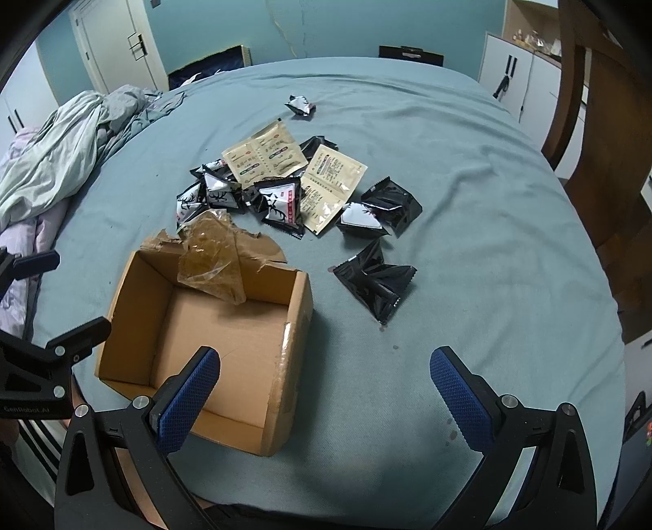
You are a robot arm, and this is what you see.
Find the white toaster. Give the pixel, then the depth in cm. The camera can't see the white toaster from here.
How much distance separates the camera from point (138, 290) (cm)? about 19.6 centimeters
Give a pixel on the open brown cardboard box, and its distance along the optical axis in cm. (234, 340), 22.6 centimeters
